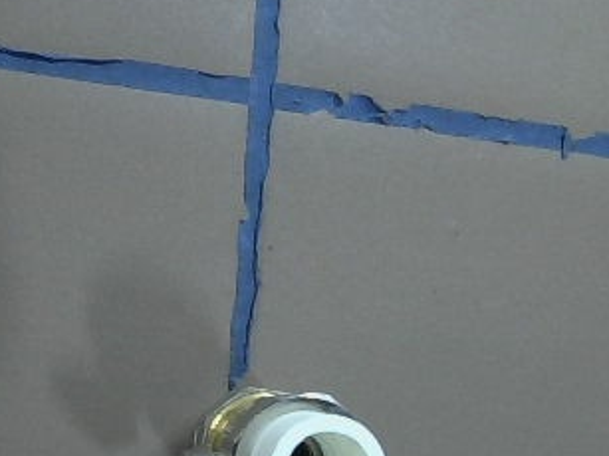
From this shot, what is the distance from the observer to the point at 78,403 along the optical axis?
308 millimetres

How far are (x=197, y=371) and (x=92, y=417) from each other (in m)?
0.041

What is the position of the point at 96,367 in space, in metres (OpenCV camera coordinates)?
(-0.072, 0.048, 0.312)

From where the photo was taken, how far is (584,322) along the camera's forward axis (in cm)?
37.7

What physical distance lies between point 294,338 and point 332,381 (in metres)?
0.022

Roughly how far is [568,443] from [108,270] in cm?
19.1

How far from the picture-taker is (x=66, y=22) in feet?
1.068

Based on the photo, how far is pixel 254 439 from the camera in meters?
0.243

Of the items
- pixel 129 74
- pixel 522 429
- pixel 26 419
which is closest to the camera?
pixel 26 419

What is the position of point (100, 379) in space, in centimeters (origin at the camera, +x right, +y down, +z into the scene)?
(-7.1, 5.2, 31.2)

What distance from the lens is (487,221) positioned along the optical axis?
369mm

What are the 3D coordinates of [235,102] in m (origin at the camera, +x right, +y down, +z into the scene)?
(-0.026, -0.046, 0.342)

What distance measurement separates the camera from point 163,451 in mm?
315

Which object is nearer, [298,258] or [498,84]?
[298,258]

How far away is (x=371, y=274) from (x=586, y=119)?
0.111 meters

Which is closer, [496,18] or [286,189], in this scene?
[286,189]

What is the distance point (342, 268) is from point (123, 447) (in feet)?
0.340

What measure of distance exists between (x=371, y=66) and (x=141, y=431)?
16.1 centimetres

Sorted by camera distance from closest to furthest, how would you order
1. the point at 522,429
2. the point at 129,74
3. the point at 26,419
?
1. the point at 26,419
2. the point at 129,74
3. the point at 522,429

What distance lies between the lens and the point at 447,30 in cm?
37.3

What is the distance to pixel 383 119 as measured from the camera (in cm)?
36.0

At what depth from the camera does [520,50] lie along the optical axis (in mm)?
383
